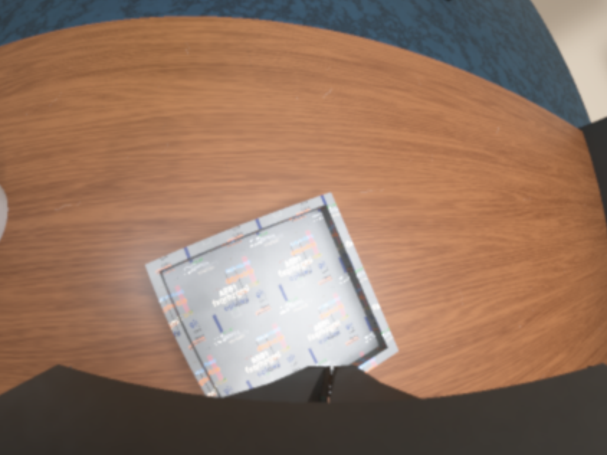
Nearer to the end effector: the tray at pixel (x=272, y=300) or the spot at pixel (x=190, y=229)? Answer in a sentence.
That would be the tray.
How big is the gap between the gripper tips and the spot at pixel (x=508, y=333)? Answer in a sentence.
I'd put it at 11.2 inches.
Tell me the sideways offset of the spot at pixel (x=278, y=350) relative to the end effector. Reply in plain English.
Roughly 1.7 inches to the left for the spot at pixel (x=278, y=350).
